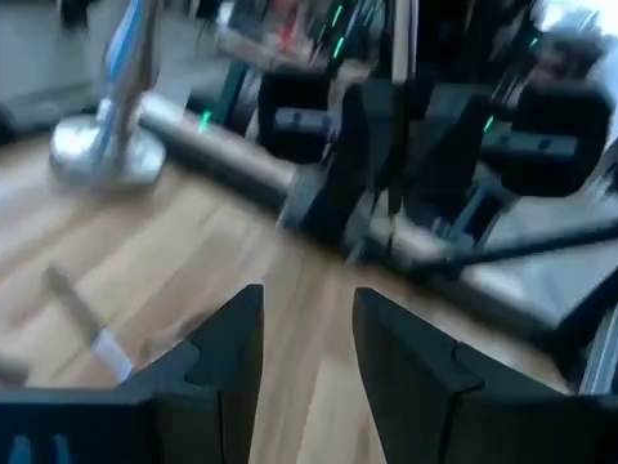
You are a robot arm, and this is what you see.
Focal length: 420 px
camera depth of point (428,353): 7.1 cm
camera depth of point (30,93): 220.4 cm
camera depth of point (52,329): 29.8 cm
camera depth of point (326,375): 38.7 cm
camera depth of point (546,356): 58.7 cm
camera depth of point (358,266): 57.2 cm
